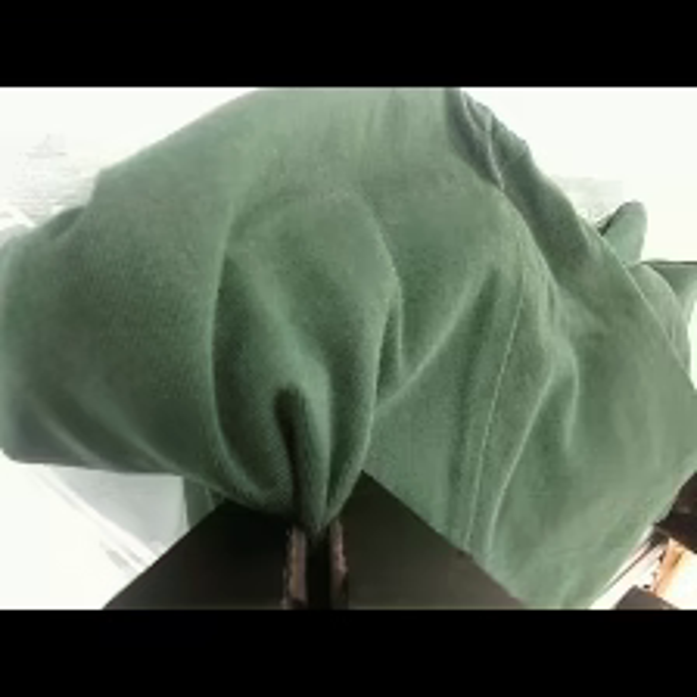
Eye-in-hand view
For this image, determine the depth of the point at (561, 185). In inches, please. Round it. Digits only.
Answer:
13
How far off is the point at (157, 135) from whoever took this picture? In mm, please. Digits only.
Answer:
179
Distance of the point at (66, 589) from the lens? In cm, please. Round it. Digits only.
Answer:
20
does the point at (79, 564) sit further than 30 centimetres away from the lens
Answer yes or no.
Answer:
No.
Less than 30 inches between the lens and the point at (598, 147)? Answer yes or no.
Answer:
Yes.
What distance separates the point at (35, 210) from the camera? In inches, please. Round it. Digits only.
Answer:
6
